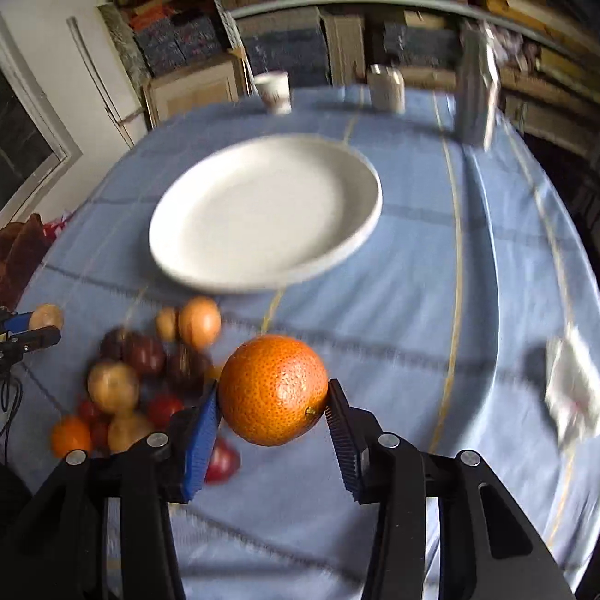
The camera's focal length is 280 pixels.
> Tell me how wide the orange near column 273, row 384 is.
The orange near column 273, row 384 is roughly 0.042 m across.
> Is the orange near column 273, row 384 nearer the camera than the paper cup near column 273, row 90, or is it the reverse?
Between the orange near column 273, row 384 and the paper cup near column 273, row 90, the lens is nearest to the orange.
